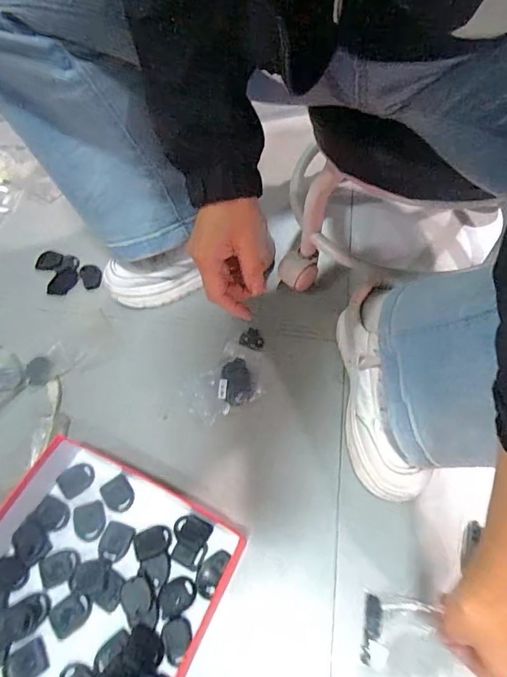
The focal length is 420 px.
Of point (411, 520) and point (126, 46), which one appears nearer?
point (126, 46)

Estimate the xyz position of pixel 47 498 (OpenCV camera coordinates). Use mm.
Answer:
(-232, 180, 469)

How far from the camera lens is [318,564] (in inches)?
17.16

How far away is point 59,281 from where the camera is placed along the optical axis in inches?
25.08

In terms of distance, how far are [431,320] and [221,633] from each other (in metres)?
0.358

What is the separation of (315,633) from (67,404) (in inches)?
15.03

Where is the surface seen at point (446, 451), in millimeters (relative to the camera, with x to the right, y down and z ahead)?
(164, 97, 357)

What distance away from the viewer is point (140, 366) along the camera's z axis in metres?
0.559

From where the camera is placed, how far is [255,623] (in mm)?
412

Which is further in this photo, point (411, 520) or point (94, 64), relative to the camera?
point (411, 520)

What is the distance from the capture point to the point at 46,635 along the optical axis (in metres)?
0.404

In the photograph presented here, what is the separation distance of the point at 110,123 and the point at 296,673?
0.552 meters

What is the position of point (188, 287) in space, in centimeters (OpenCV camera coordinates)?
(-9.3, -7.3, 60.0)

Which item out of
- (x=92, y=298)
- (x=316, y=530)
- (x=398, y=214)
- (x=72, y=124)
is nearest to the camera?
(x=72, y=124)

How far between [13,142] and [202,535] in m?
0.774

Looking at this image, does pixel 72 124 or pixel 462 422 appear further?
pixel 72 124

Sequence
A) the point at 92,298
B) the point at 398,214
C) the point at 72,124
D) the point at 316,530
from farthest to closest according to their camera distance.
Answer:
the point at 398,214 → the point at 92,298 → the point at 316,530 → the point at 72,124

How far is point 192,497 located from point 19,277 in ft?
1.430

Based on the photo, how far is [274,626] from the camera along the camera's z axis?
411 mm

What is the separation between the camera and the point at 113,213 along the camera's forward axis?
48.3 cm

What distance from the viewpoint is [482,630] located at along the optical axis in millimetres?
306

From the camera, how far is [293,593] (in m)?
0.424

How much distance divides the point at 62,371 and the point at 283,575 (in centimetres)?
37.1
